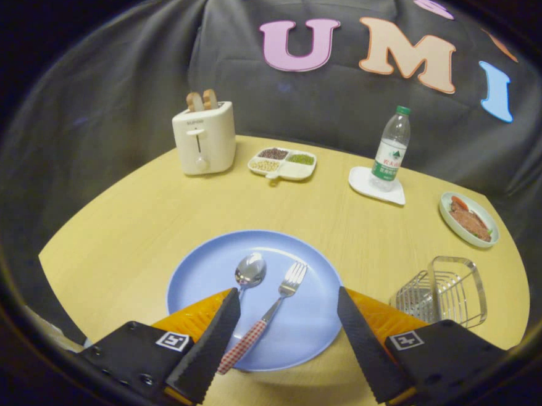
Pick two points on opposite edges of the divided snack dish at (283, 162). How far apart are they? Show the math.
Actual span ≈ 16.3 cm
Edges: (249, 161), (315, 166)
Span in pixels = √((315 − 249)² + (166 − 161)²) = 66 px
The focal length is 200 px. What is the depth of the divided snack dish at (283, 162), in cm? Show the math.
Depth = focal length × actual span / span in pixels = 200 × 16.3 / 66 = 49.4 cm
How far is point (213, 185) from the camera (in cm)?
41.4
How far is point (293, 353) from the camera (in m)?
0.158
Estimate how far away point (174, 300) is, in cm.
18.4
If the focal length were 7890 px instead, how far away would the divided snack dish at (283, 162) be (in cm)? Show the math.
Depth = focal length × actual span / span in pixels = 7890 × 16.3 / 66 = 1948.6 cm
